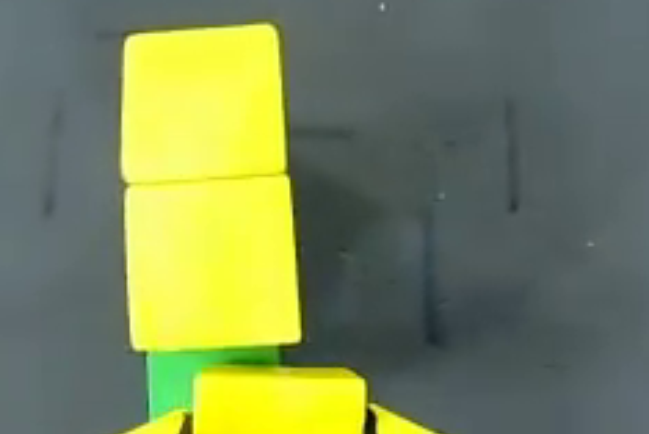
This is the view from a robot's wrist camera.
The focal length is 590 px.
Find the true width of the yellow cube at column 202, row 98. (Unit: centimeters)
3.0 centimeters.
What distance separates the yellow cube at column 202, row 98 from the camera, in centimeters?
10.7 centimeters.
